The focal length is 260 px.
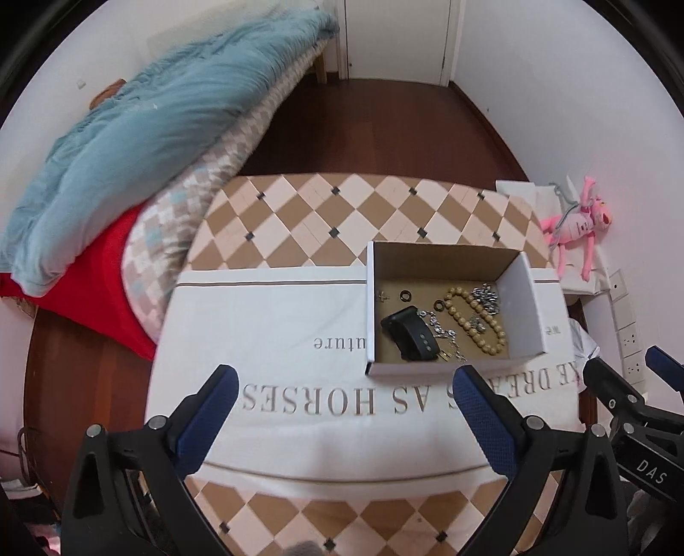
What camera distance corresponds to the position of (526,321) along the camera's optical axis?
23.3cm

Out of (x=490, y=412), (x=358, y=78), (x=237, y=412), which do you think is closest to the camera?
(x=490, y=412)

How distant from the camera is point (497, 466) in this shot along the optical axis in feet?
0.206

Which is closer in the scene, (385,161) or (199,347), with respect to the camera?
(199,347)

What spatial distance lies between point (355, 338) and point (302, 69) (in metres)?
1.210

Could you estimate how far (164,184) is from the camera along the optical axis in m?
0.373

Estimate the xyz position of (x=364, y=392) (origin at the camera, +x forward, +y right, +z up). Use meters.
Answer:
(0.258, 0.021, -0.106)

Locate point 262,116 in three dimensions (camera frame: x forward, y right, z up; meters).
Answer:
(0.580, -0.224, 0.479)

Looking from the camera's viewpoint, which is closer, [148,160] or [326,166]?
[148,160]

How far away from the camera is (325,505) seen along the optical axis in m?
0.202

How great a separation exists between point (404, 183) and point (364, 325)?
0.246 meters

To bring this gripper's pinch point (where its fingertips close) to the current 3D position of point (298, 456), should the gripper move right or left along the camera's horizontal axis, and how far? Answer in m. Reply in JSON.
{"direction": "left", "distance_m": 0.046}

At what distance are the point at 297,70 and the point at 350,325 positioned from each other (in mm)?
1140

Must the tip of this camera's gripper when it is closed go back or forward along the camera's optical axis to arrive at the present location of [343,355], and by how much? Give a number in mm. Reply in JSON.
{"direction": "forward", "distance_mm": 146}

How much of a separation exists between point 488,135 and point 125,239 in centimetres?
178.5

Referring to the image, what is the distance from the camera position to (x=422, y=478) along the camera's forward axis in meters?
0.212

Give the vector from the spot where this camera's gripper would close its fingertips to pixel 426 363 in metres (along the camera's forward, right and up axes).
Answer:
(0.072, 0.068, -0.025)

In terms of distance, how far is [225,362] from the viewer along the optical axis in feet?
0.901

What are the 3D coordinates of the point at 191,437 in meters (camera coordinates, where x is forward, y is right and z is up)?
(0.065, -0.050, -0.048)

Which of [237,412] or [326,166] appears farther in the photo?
[326,166]

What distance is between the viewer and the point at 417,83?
5.403 ft

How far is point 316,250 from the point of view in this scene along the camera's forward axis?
1.108ft

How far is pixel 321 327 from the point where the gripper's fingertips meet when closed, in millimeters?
163

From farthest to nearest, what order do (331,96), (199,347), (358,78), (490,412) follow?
(358,78), (331,96), (199,347), (490,412)

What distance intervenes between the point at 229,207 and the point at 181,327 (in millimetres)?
207

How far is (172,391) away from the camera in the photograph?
0.843 ft

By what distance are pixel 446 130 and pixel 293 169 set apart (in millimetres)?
937
